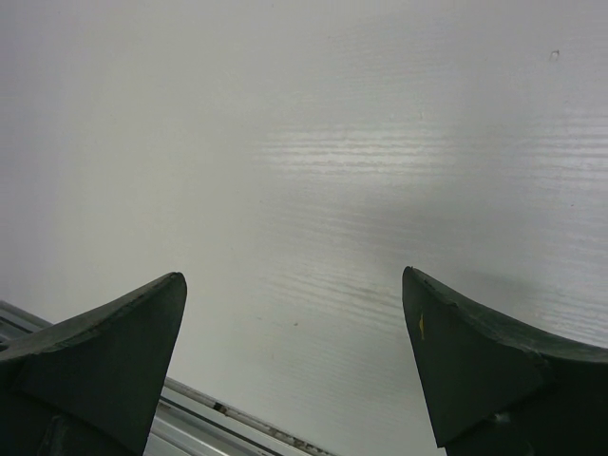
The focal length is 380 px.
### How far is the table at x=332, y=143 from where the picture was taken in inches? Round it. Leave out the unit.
9

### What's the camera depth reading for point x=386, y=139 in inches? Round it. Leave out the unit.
8

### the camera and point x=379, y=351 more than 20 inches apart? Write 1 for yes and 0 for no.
0

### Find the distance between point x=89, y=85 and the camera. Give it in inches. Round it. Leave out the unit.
13

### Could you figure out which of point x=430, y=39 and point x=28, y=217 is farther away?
point x=28, y=217

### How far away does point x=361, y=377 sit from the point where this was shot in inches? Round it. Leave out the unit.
9

